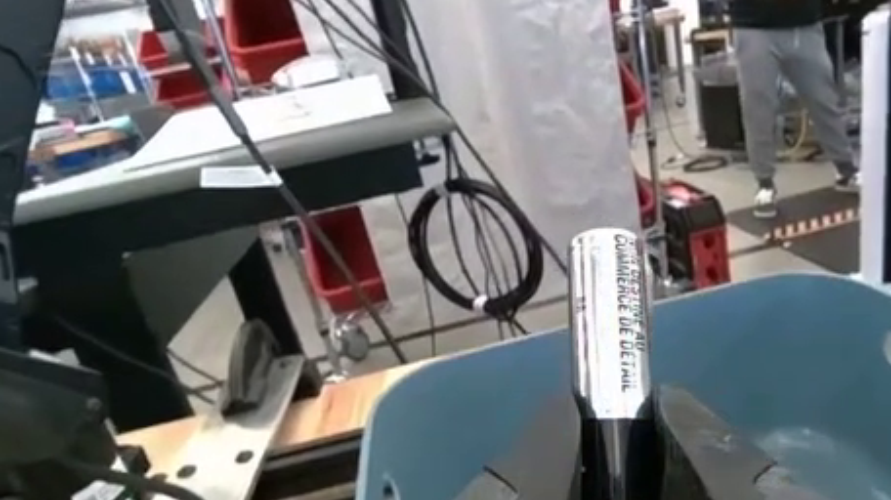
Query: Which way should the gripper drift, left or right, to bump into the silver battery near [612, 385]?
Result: Right
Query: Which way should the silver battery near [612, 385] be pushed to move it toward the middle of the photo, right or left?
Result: Left
